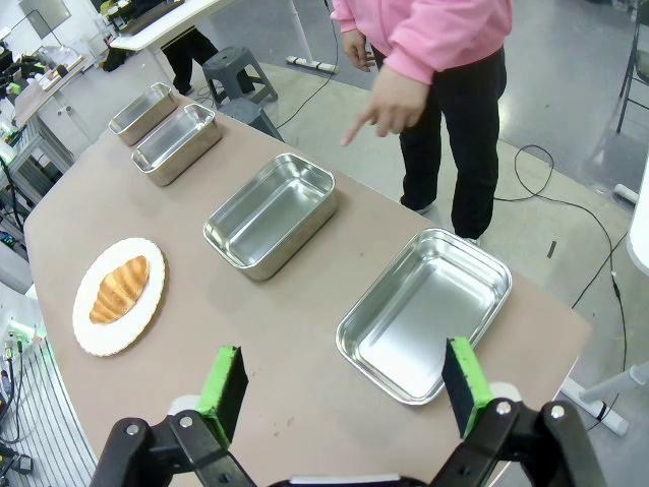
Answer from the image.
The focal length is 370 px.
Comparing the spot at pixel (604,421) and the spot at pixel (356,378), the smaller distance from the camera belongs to the spot at pixel (356,378).
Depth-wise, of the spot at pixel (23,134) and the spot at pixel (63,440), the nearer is the spot at pixel (63,440).
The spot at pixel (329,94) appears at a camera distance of 222.5cm.
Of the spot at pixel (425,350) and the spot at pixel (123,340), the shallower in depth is the spot at pixel (425,350).
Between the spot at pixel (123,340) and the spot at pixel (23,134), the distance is 214.6cm.
